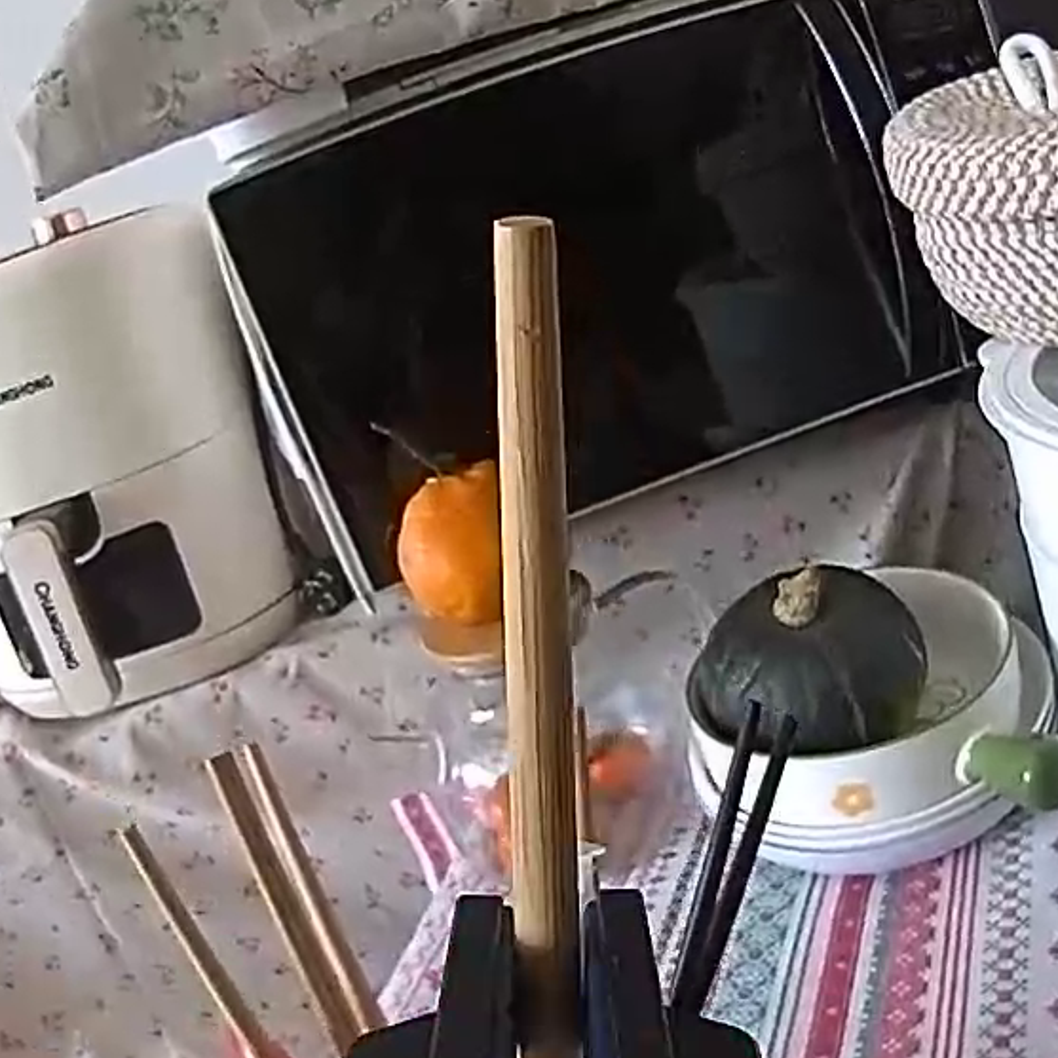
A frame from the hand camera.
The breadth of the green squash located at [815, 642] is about ten centimetres.
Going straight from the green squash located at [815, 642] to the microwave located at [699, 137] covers twenty-nine centimetres.
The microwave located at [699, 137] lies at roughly fifty-eight centimetres from the camera.
